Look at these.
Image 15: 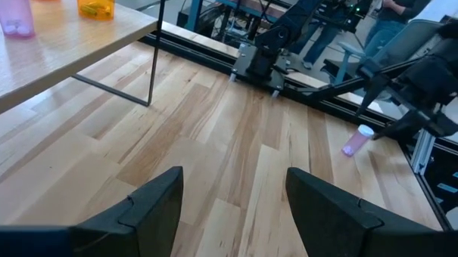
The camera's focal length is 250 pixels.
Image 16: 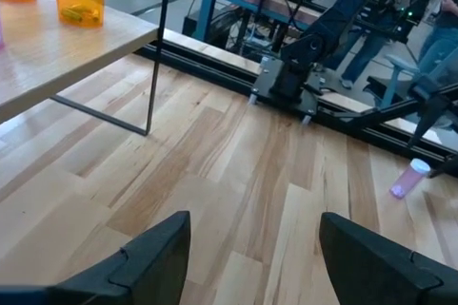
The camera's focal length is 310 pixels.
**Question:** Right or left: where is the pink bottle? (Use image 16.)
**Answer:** right

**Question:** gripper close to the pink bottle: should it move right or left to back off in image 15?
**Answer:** left

